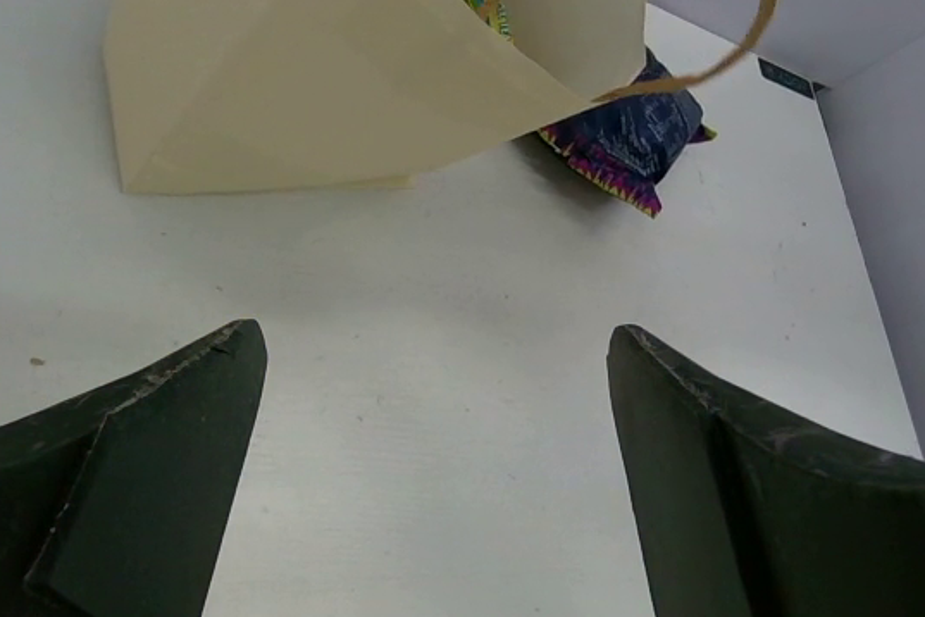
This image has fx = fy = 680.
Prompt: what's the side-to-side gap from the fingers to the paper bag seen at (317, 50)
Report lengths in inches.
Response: 2 inches to the left

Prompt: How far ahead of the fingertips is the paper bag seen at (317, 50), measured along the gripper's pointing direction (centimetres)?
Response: 16 centimetres

